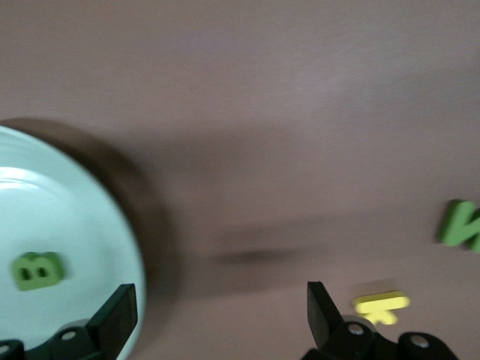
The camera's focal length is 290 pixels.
### I need to point straight at the mint green plate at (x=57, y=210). How much left/right, how much up/down? Round it.
Just 4 in left and 1 in up.

### how much to nudge the hand left or right for the green p-shaped letter at (x=35, y=270)
Round it.
Should be 5 in left.

